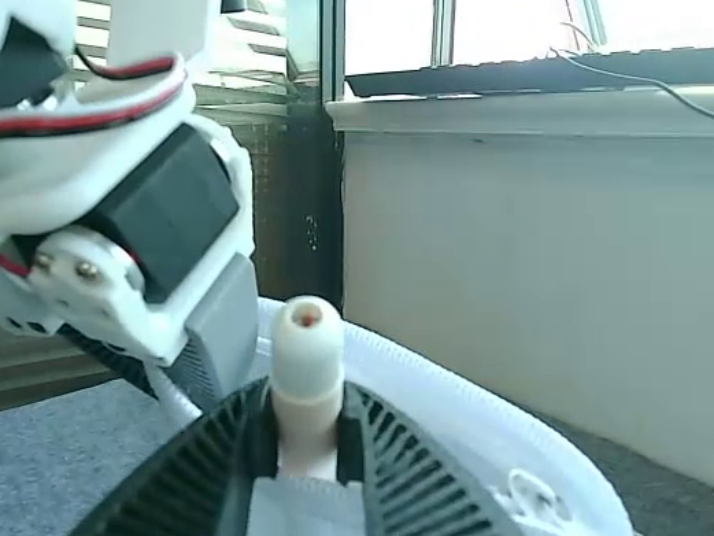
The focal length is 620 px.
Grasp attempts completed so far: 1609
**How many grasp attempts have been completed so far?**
A total of 1609 grasp attempts have been completed so far.

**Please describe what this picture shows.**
A dark ribbed gripper holds a pale cylindrical object upright, with a white and black robotic arm on the left and a pale wall beneath a bright window in the background.

**depth of the white pen located at (306, 342)
Use metres.**
0.110 m

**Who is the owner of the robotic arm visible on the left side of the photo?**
Cannot be determined from the photo.

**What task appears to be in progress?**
Gripping a small cylindrical object.

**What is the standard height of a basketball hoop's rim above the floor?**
The rim of a standard basketball hoop is 10 feet, or about 3.05 metres, above the floor.

